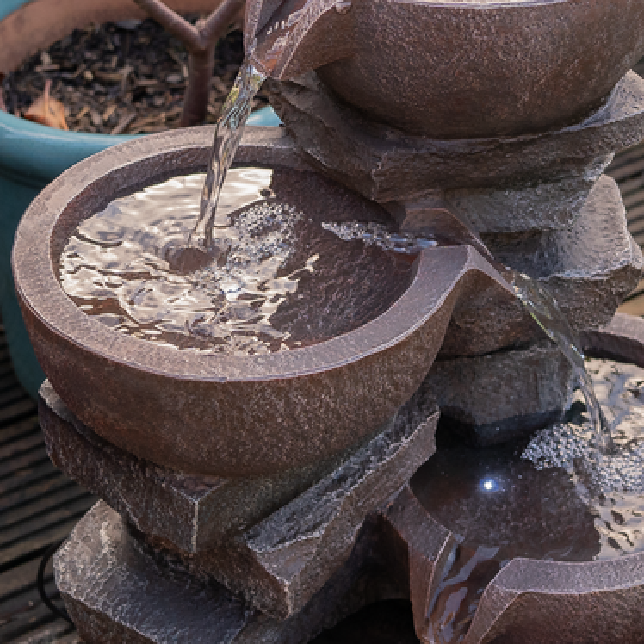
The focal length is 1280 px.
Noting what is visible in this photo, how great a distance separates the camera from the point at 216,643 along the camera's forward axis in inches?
62.7

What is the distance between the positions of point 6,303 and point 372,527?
1.16 meters

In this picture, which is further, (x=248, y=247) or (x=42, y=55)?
(x=42, y=55)

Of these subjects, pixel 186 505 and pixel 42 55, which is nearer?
pixel 186 505

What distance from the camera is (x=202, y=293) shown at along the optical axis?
1607mm

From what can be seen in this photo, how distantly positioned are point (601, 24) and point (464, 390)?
0.58 meters

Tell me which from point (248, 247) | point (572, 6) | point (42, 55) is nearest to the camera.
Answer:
point (572, 6)

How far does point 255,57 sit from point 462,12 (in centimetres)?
26

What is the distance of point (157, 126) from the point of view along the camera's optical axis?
8.49 feet

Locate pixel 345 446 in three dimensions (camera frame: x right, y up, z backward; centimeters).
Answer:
(3, -15, -152)

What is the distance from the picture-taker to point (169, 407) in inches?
55.2

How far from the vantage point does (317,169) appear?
172cm

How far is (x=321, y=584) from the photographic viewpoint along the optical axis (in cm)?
162

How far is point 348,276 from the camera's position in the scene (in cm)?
163

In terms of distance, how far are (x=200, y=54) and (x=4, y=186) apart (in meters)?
0.44

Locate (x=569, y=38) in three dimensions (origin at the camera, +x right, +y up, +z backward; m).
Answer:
(0.28, 0.31, -1.43)

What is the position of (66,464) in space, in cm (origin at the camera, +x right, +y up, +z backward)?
(-32, -18, -164)

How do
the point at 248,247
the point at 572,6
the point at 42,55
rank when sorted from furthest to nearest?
the point at 42,55 > the point at 248,247 > the point at 572,6

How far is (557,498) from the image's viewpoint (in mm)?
1847

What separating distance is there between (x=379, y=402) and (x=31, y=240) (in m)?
0.48

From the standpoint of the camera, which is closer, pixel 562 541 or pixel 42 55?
pixel 562 541

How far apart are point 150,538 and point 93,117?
1.19 meters

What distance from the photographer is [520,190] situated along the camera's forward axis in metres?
1.65
